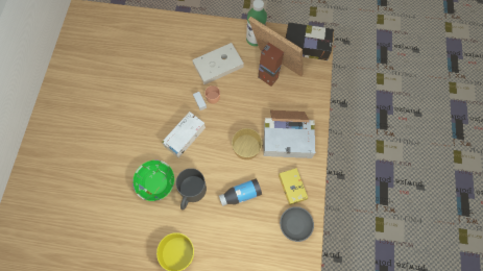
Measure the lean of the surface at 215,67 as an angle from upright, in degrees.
85
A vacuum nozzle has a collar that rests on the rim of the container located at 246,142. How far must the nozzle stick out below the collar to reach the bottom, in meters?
0.040
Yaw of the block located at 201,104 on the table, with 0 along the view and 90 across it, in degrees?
30
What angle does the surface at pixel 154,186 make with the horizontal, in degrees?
0
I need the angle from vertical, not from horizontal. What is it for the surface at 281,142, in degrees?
90
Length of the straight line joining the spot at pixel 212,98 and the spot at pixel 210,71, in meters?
0.083
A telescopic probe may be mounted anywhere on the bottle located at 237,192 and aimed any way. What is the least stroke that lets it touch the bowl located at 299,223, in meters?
0.073
